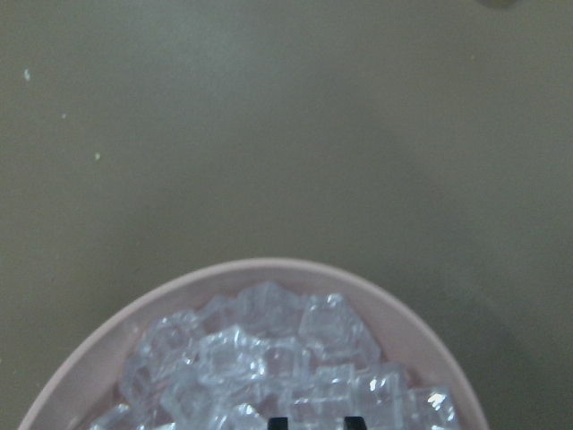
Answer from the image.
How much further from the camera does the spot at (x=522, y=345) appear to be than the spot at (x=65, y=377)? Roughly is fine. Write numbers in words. Ten centimetres.
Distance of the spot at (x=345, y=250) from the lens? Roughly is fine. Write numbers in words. Twenty-nine centimetres.
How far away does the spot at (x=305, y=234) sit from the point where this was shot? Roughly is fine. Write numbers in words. Twenty-eight centimetres.
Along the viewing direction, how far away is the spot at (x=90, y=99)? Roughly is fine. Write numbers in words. Twenty-seven centimetres.
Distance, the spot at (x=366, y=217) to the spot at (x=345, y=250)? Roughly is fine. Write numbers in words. Three centimetres.
